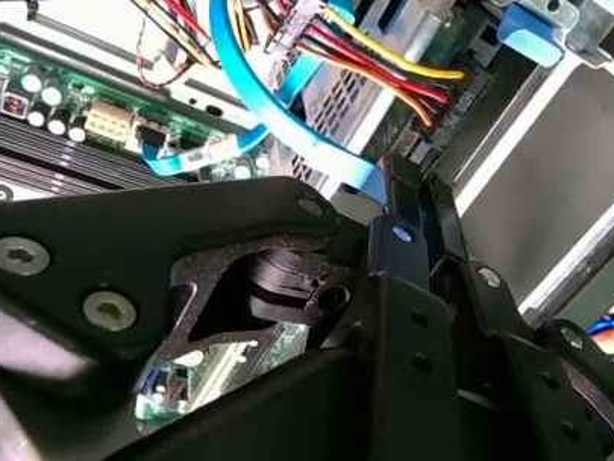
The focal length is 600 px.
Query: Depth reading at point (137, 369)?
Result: approximately 0.072 m
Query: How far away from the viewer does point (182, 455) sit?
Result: approximately 0.066 m
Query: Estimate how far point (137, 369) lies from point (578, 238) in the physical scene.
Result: approximately 0.158 m
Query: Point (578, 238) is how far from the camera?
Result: approximately 0.187 m
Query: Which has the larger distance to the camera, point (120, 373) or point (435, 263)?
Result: point (435, 263)
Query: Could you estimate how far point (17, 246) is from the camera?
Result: approximately 0.076 m
